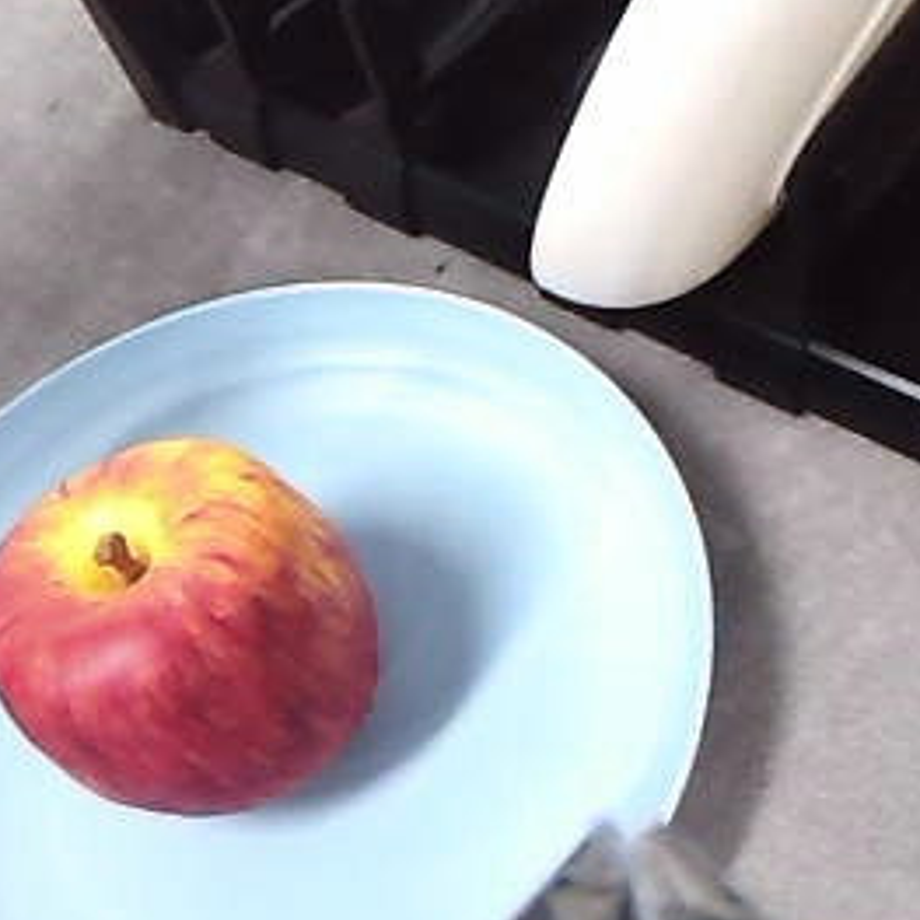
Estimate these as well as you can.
Tell me if the apple @ 169,617 would slide into a 0.06 m opening without touching the sides.
(A) Yes
(B) No

(B) No

